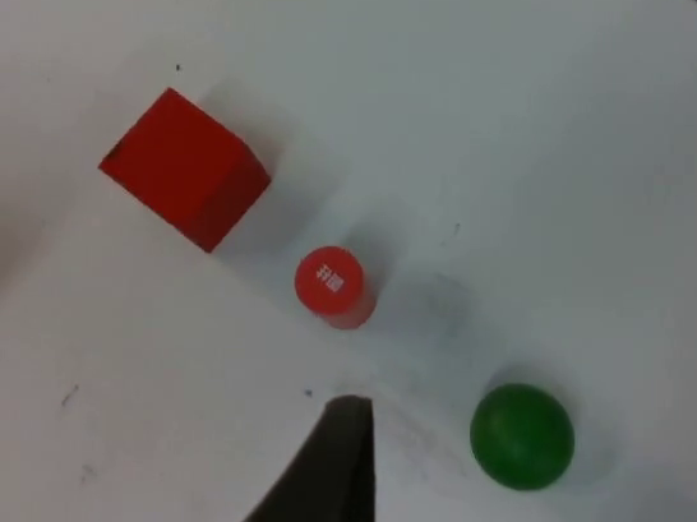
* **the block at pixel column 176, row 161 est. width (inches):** 2.5
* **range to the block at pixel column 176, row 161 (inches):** 13.5
